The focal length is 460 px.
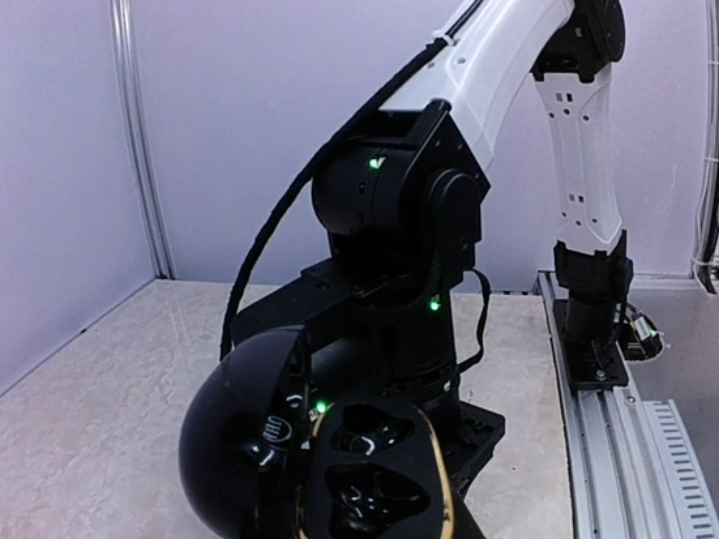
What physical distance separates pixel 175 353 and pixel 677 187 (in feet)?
2.654

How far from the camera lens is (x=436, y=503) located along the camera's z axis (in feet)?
0.230

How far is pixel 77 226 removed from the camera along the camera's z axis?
2.285 ft

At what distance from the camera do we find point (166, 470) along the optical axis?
0.390m

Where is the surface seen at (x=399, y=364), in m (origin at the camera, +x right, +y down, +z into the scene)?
(0.022, 0.052, 0.249)

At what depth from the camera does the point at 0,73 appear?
50.0cm

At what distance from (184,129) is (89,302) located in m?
0.363

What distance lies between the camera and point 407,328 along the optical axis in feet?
0.792

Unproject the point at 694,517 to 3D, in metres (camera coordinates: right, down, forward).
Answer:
(0.273, 0.201, 0.266)

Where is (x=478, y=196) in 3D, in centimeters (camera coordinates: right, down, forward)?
(5.8, -3.6, 22.0)

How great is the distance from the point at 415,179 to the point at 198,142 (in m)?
0.709

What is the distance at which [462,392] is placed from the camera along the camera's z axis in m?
0.476

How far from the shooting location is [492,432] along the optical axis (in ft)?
0.895

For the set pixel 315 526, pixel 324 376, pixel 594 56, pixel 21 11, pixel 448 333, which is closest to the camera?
pixel 315 526

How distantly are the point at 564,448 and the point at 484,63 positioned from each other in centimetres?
33.8

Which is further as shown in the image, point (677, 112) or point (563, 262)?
point (677, 112)

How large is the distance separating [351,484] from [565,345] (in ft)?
1.670

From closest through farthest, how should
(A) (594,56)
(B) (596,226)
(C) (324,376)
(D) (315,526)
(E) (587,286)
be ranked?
(D) (315,526) → (C) (324,376) → (A) (594,56) → (B) (596,226) → (E) (587,286)

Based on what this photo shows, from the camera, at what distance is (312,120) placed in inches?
28.88

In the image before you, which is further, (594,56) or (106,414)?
(106,414)

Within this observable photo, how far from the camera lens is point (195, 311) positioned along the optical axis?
28.13 inches

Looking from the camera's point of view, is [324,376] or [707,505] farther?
[707,505]

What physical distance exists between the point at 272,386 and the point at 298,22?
0.731m
